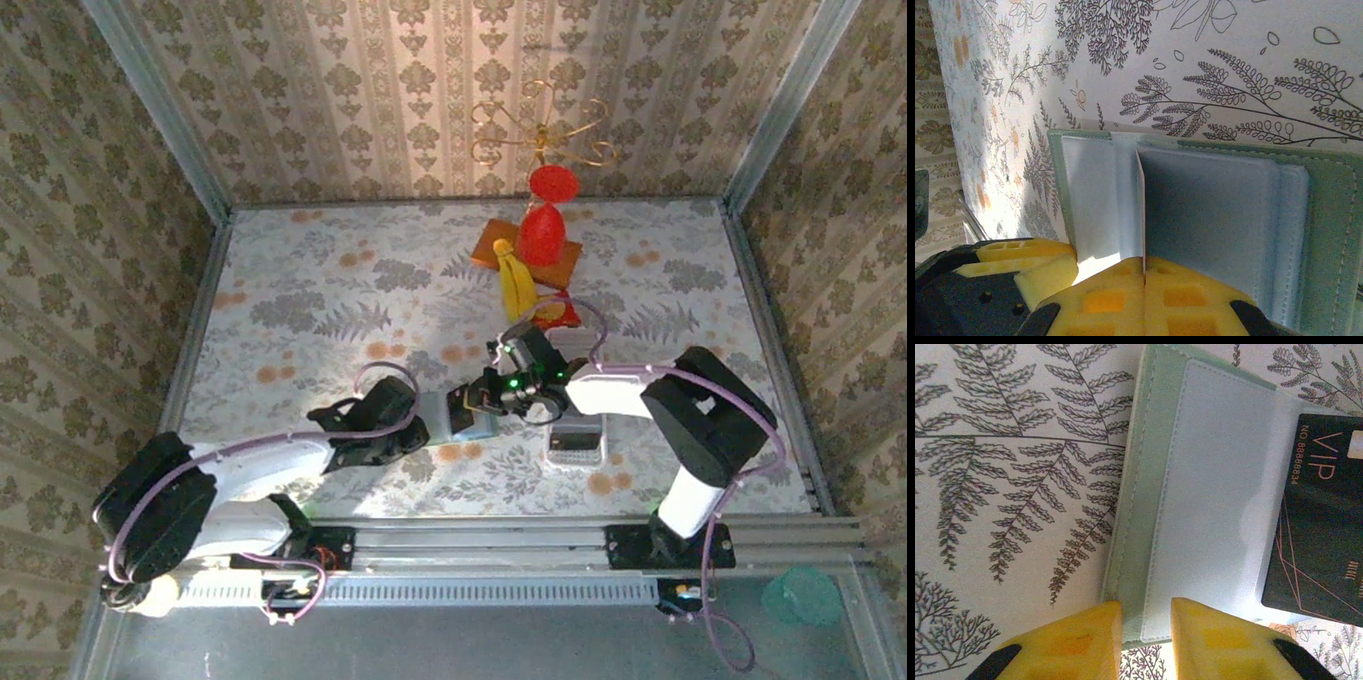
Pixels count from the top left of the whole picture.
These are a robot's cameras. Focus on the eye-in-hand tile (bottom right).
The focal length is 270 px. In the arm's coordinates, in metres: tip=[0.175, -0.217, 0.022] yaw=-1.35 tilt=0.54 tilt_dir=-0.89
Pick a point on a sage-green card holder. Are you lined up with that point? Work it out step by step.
Sage-green card holder: at (1209, 483)
Going straight down, the gripper lands at: (1138, 604)
Offset right in the picture ≈ 0.029 m
Offset up in the picture ≈ 0.043 m
Picture right, in the arm's axes = (cos(yaw), sin(yaw)) = (cos(-1.35), sin(-1.35)) = (0.219, -0.976)
Picture up, in the arm's axes = (-sin(yaw), cos(yaw)) = (0.976, 0.219)
Move = offset right · picture right + offset up · picture up = 0.029 · (0.219, -0.976) + 0.043 · (0.976, 0.219) = (0.048, -0.019) m
New position = tip + move = (0.175, -0.217) + (0.048, -0.019) = (0.223, -0.236) m
Distance to move = √(0.048² + (-0.019)²) = 0.052 m
Lined up (within 0.02 m)? 0.052 ≥ 0.02, so no
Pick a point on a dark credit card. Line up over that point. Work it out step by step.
Dark credit card: at (1317, 518)
Going straight down, the gripper lands at: (1138, 604)
Offset right in the picture ≈ 0.076 m
Offset up in the picture ≈ 0.026 m
Picture right, in the arm's axes = (cos(yaw), sin(yaw)) = (cos(-1.35), sin(-1.35)) = (0.219, -0.976)
Picture up, in the arm's axes = (-sin(yaw), cos(yaw)) = (0.976, 0.219)
Move = offset right · picture right + offset up · picture up = 0.076 · (0.219, -0.976) + 0.026 · (0.976, 0.219) = (0.042, -0.068) m
New position = tip + move = (0.175, -0.217) + (0.042, -0.068) = (0.217, -0.285) m
Distance to move = √(0.042² + (-0.068)²) = 0.080 m
Lined up before moving (within 0.02 m)? 0.080 ≥ 0.02, so no
